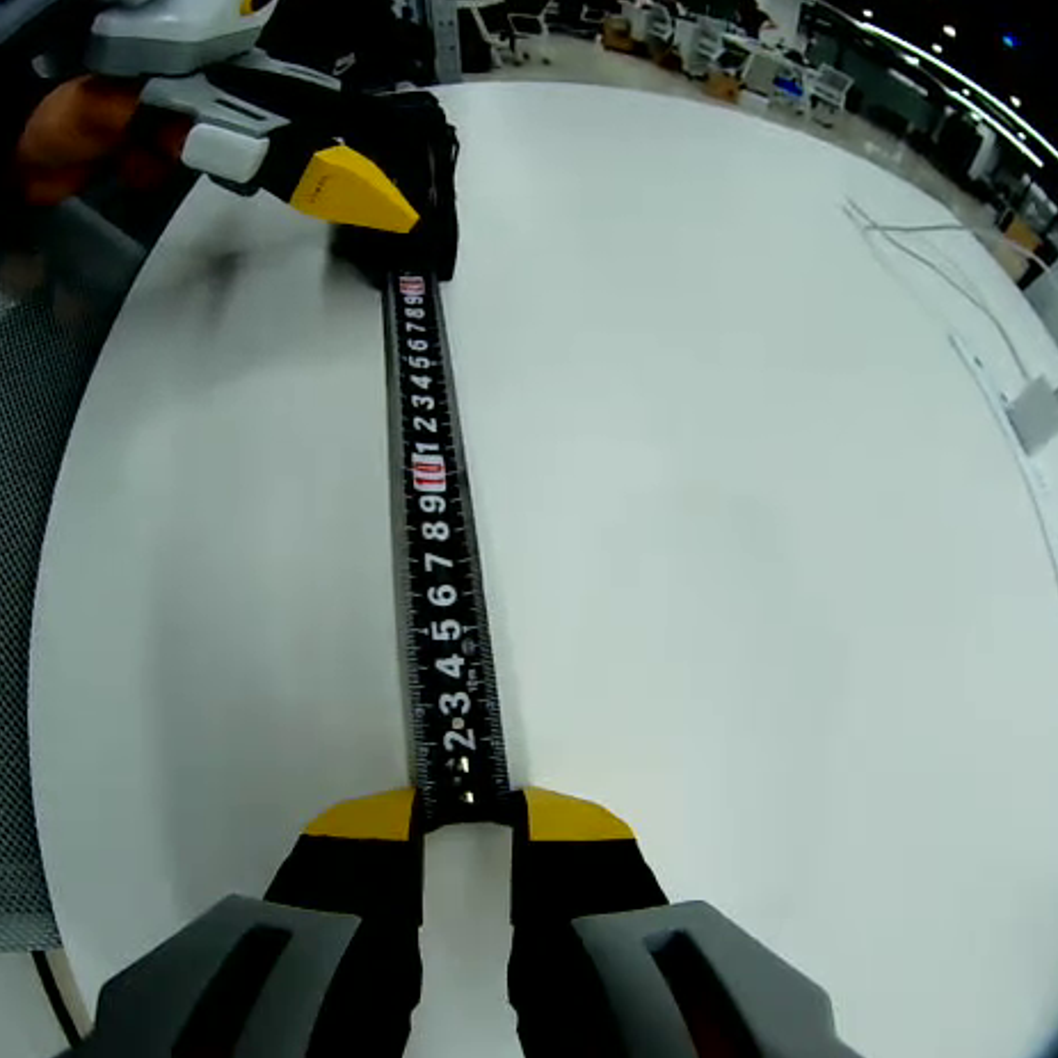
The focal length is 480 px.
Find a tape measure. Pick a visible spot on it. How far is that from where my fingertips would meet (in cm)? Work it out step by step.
Where the fingertips would meet: at (482, 770), depth ≈ 12.5 cm
Tape measure: at (460, 778), depth ≈ 10.7 cm
Forward = object depth − fingertip depth = 10.7 − 12.5 = -1.8 cm
Right of the fingertips ≈ -0.6 cm
Down from the fingertips ≈ -0.7 cm
Total distance = √(forward² + right² + down²) = √((-1.8)² + (-0.6)² + (-0.7)²) = 2.0 cm
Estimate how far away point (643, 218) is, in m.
0.203
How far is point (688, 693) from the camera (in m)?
0.129
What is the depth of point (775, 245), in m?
0.197
